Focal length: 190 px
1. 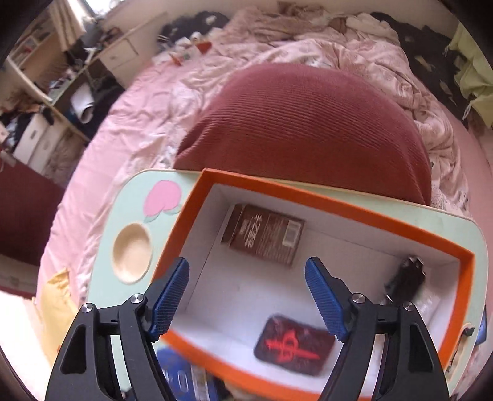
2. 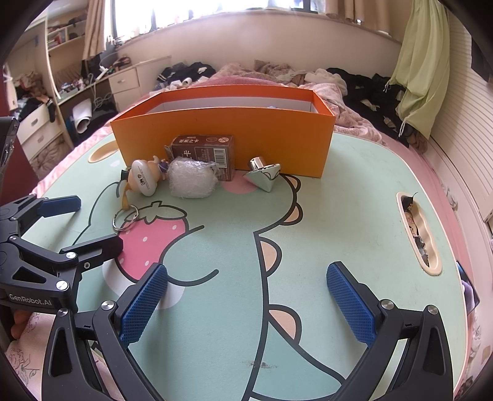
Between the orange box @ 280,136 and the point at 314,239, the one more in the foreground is the point at 314,239.
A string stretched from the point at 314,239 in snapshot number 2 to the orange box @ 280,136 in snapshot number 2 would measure 9.0cm.
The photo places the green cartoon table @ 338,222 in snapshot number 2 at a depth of 14.2cm.
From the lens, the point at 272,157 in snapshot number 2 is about 17.2cm away.
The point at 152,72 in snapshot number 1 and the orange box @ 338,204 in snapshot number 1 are 112.1cm apart.
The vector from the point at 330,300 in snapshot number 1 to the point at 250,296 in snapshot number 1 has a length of 9.1cm.
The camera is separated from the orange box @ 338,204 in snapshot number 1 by 11.1cm.
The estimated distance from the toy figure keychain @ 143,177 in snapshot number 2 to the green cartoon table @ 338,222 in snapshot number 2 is 17.2cm.
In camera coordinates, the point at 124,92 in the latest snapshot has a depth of 105.9cm.
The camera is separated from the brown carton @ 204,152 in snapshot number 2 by 15.6cm.
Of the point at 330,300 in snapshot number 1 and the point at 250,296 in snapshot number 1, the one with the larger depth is the point at 250,296 in snapshot number 1.
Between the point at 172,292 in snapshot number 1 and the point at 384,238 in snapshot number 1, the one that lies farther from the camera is the point at 384,238 in snapshot number 1.
